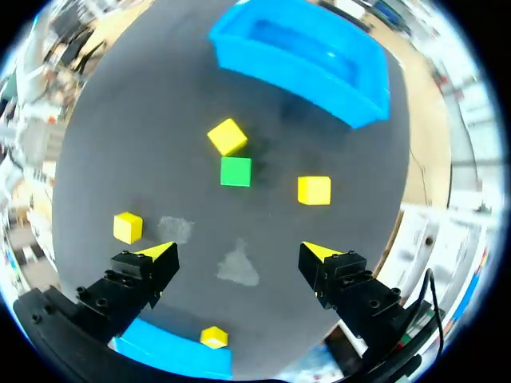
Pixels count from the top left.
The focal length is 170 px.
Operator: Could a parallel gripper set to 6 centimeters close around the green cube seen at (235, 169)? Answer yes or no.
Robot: Yes
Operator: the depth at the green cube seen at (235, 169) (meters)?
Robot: Approximately 0.167 meters
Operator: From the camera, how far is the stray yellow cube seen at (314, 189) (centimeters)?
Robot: Approximately 16.9 centimeters
